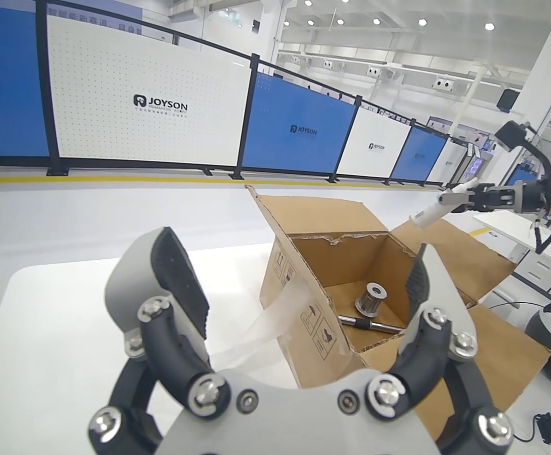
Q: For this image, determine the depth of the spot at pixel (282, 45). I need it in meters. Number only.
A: 7.11
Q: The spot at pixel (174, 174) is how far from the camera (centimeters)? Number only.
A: 245
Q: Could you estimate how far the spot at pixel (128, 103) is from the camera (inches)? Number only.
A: 77
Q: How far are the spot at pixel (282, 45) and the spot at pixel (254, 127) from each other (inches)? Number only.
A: 249
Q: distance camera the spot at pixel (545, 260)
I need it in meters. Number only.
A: 2.06
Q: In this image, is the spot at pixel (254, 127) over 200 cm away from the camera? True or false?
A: true
